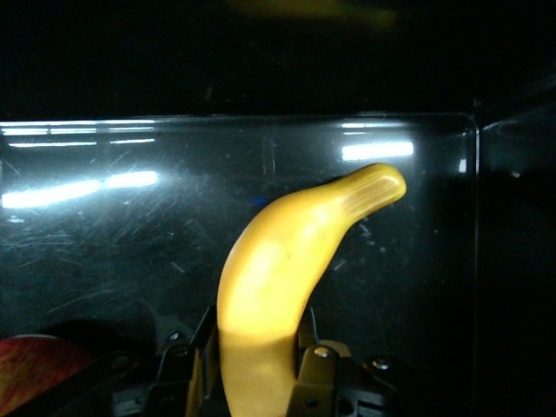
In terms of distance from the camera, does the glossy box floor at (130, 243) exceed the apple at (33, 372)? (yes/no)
Yes.

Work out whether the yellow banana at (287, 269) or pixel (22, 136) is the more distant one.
Pixel (22, 136).

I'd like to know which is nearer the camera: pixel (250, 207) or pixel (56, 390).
Pixel (56, 390).

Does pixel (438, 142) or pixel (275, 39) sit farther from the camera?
Pixel (438, 142).

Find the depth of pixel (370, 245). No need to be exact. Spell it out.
Sixteen centimetres.

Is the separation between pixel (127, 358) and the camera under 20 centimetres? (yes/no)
Yes.

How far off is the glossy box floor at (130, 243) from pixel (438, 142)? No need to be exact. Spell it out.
Fifteen centimetres.

